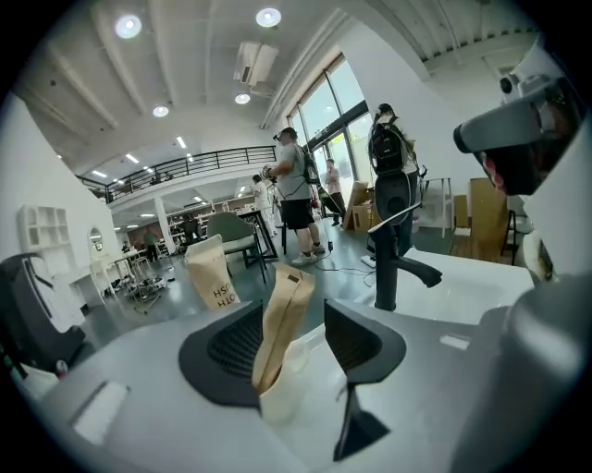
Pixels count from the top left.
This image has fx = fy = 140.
Of the two, the spot at (313, 170) and the spot at (335, 240), which is closest to the camera? -> Between the spot at (313, 170) and the spot at (335, 240), the lens is nearest to the spot at (313, 170).
Of the two, the spot at (350, 143) and the spot at (240, 255), which is closest to the camera? -> Between the spot at (350, 143) and the spot at (240, 255), the lens is nearest to the spot at (240, 255).
Of the two, the spot at (212, 143) and the spot at (319, 333), which is closest to the camera? -> Between the spot at (212, 143) and the spot at (319, 333), the lens is nearest to the spot at (319, 333).
From this vantage point, how far off is the spot at (244, 107) in m? Round it. -> The camera's distance to the spot at (244, 107) comes out to 4.8 m.
If I drew a straight line from the spot at (319, 333) to the spot at (240, 255), how long would it be in m? Round it. -> Taking depth into account, the spot at (319, 333) and the spot at (240, 255) are 2.5 m apart.
Checking: how far is the spot at (335, 240) from the spot at (212, 143) in m? Round it. -> The spot at (212, 143) lies at a distance from the spot at (335, 240) of about 6.2 m.
